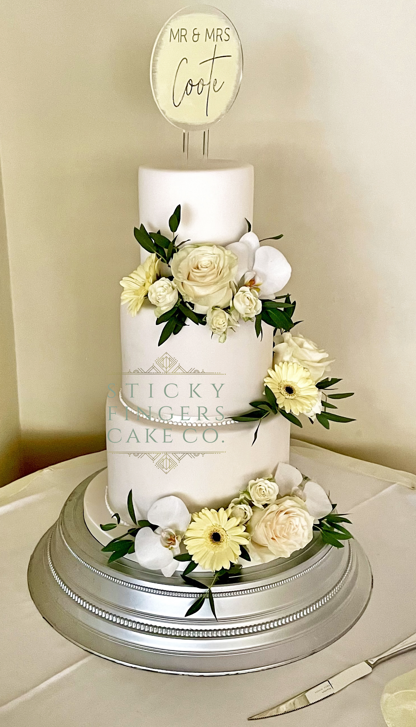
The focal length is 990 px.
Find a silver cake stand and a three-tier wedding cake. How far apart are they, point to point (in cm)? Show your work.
Silver cake stand: pixel (161, 604), depth ≈ 125.0 cm
Three-tier wedding cake: pixel (206, 428), depth ≈ 128.6 cm
Offset in the image plane ≈ 22.6 cm
Depth offset = 128.6 - 125.0 = 3.6 cm
Straight-line distance = √(offset in the image plane² + depth offset²) = √(22.6² + 3.6²) = 22.9 cm
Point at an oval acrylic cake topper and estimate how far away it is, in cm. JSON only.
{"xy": [196, 67], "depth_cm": 127.1}
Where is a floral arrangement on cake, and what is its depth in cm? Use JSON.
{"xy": [231, 530], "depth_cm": 125.5}
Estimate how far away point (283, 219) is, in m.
1.689
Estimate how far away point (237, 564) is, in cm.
129.2
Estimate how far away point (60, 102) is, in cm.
166.7
